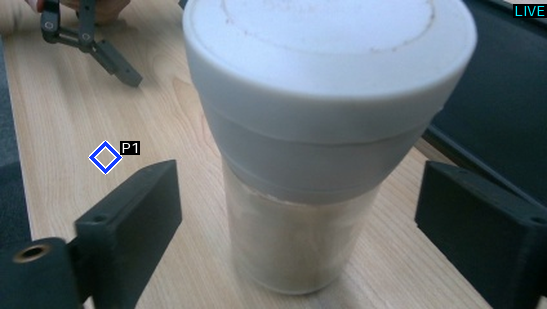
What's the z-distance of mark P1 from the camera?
14.9 centimeters.
